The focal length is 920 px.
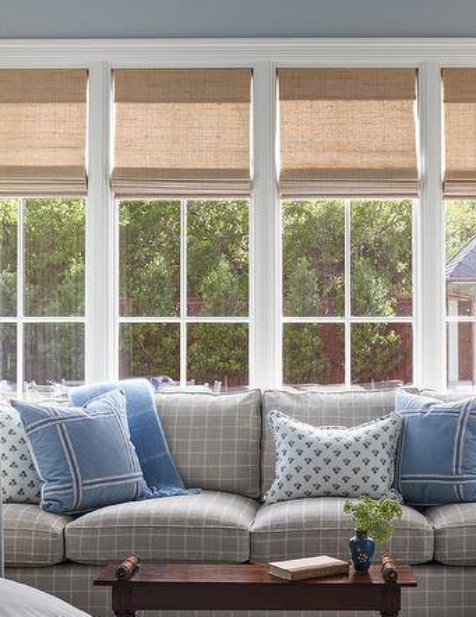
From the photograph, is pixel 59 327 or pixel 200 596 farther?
pixel 59 327

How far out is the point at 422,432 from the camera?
3.77m

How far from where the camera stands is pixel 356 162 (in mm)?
4429

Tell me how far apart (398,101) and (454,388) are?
1.42 metres

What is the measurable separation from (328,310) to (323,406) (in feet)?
1.93

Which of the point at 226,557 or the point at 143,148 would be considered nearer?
the point at 226,557

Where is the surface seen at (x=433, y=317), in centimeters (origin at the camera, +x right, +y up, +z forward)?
(94, -4, 441)

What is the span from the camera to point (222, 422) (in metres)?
4.06

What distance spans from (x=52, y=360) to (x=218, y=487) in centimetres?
111

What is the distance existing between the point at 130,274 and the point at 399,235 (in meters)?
1.33

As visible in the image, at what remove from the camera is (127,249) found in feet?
14.9

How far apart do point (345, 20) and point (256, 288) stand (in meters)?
1.36

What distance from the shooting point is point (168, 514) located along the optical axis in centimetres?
346

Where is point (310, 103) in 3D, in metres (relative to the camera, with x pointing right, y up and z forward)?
(0.35, 0.98, 4.47)

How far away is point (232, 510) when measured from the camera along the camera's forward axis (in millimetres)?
3579

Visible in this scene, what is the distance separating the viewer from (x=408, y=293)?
4468 mm

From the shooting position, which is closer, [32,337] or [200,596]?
[200,596]

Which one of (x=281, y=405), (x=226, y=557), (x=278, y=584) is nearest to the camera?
(x=278, y=584)

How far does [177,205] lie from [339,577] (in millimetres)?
2281

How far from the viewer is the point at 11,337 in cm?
453

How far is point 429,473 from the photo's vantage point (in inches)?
145

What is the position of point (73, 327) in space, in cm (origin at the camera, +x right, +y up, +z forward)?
(-80, -9, 452)

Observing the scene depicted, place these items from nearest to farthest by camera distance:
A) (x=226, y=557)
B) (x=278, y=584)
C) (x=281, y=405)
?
(x=278, y=584), (x=226, y=557), (x=281, y=405)
